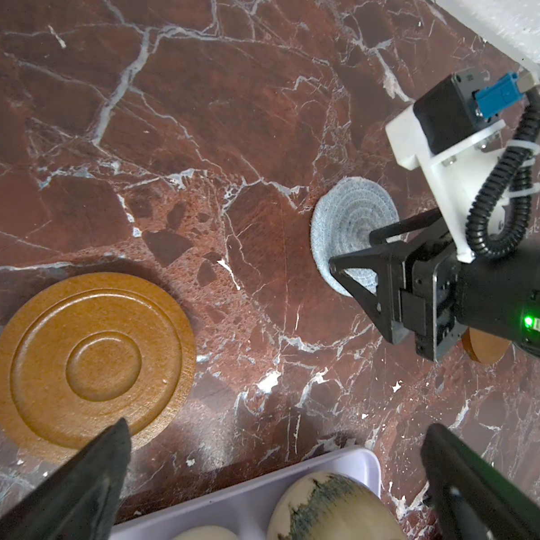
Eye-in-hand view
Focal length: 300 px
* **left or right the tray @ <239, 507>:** Left
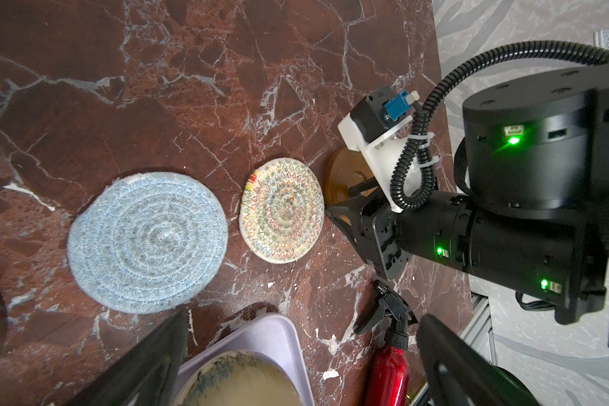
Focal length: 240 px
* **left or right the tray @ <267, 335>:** Left
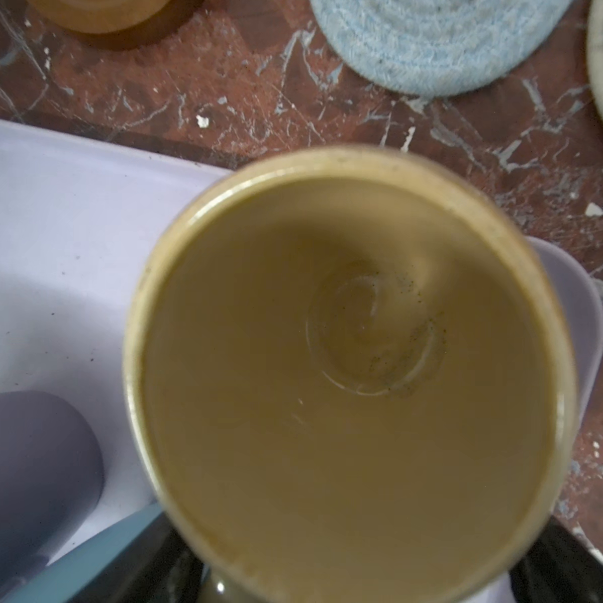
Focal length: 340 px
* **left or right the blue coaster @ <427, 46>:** Right
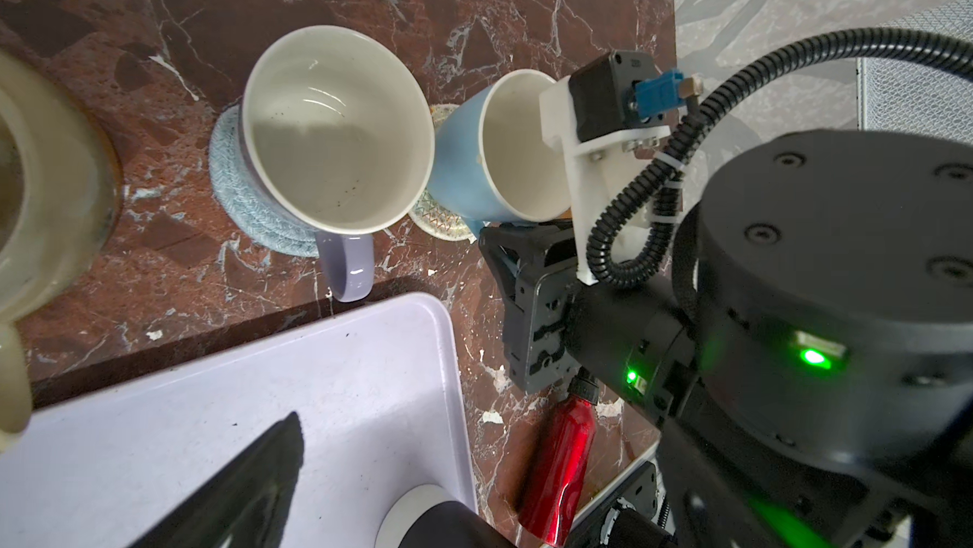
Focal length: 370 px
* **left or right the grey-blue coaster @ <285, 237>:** Left
